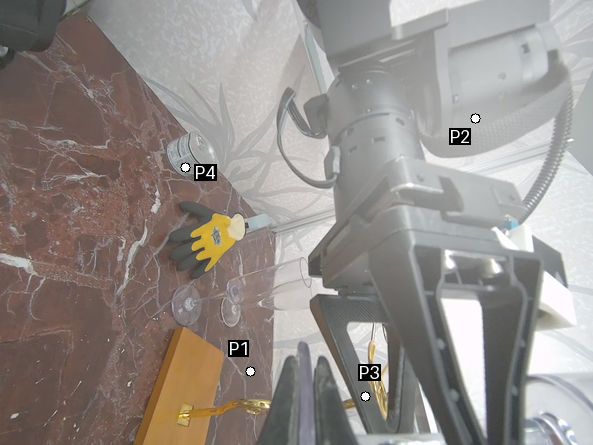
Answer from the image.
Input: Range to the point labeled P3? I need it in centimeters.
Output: 13.0
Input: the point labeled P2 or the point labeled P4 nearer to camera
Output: point labeled P2
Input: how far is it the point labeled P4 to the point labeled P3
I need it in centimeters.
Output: 51.5
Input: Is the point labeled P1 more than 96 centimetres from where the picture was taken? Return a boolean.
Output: False
